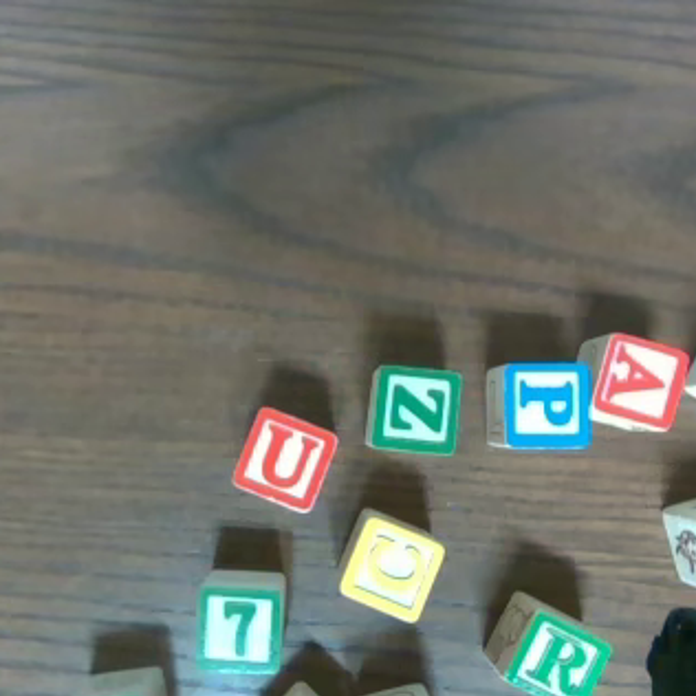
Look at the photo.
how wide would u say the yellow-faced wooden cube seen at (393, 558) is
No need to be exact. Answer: Roughly 3 cm.
